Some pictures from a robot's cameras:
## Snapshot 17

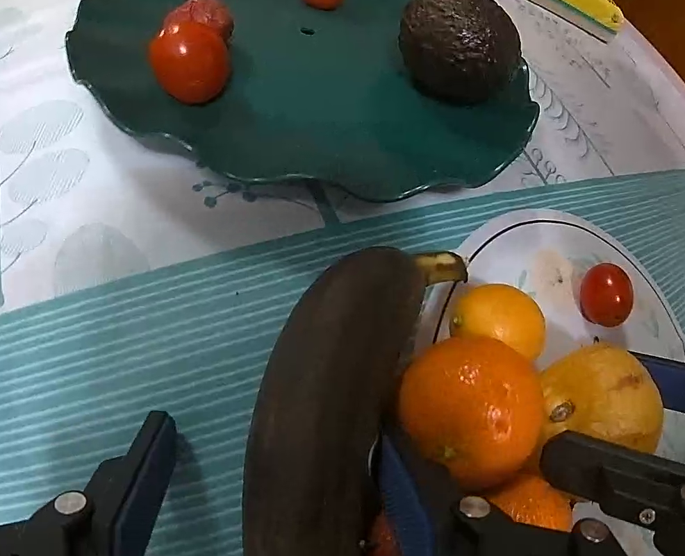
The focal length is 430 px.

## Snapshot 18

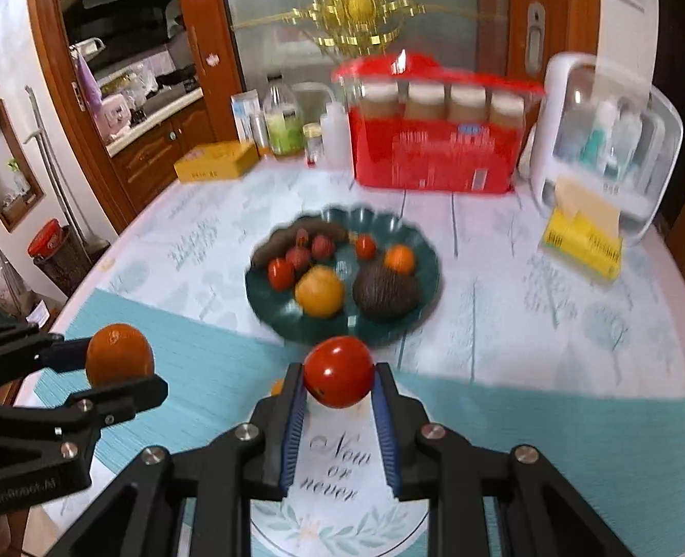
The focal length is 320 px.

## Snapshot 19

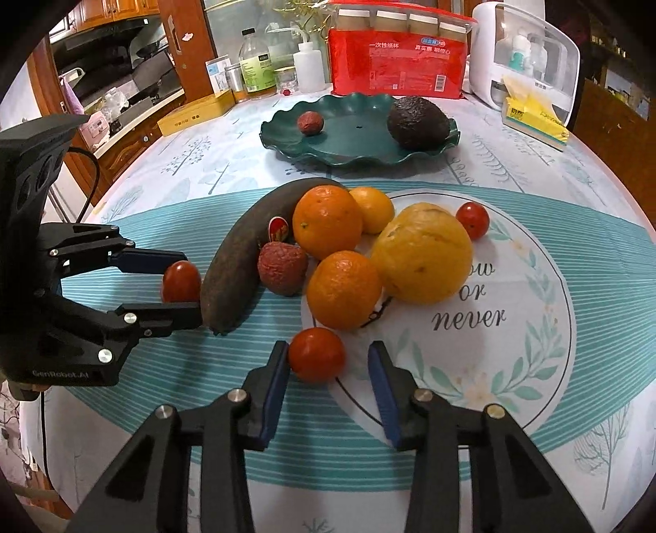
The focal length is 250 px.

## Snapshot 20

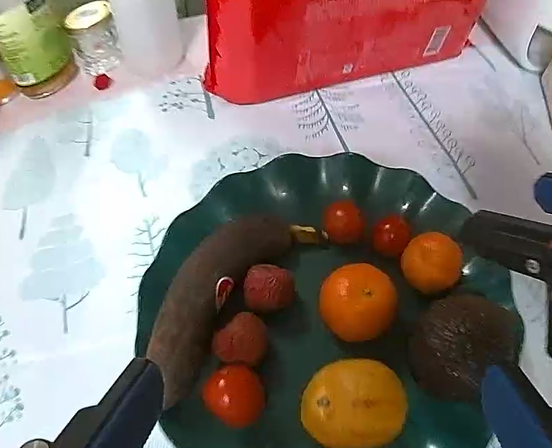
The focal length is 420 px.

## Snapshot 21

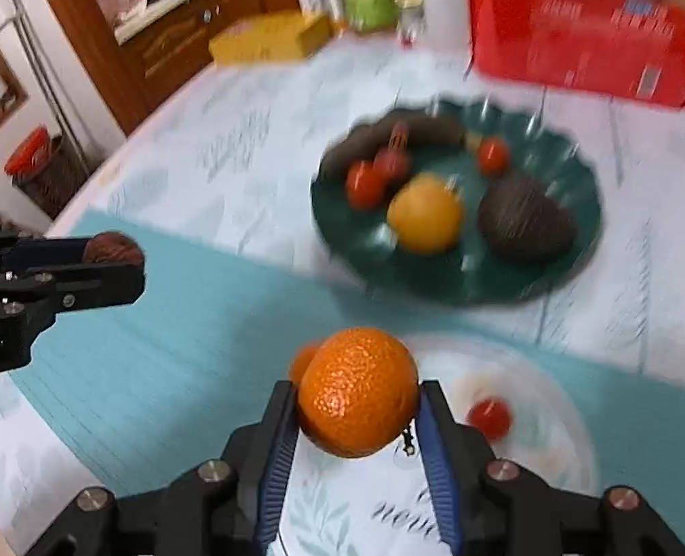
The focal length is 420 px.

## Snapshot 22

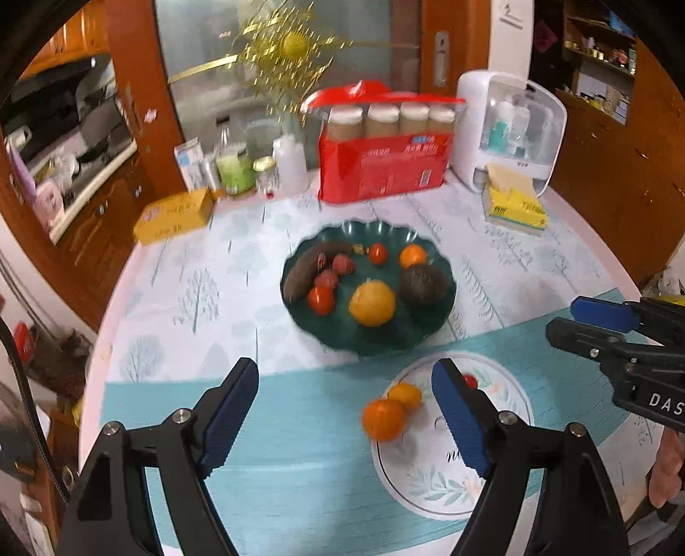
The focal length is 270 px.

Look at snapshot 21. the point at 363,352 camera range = 11.6cm
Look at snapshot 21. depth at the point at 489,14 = 35.9cm
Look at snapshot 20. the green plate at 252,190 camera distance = 29.4cm
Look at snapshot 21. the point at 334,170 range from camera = 34.5cm
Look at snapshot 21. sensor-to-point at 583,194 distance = 29.0cm
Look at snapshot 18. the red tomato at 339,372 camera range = 10.4cm
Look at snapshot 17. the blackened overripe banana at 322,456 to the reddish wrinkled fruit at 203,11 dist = 18.6cm
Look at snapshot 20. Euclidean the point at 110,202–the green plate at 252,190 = 11.8cm
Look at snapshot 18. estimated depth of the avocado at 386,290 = 32.0cm
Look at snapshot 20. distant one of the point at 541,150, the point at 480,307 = The point at 541,150
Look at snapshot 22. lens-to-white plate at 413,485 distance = 20.9cm
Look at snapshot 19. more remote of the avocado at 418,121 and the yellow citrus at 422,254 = The avocado
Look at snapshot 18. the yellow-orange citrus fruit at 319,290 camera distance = 32.9cm
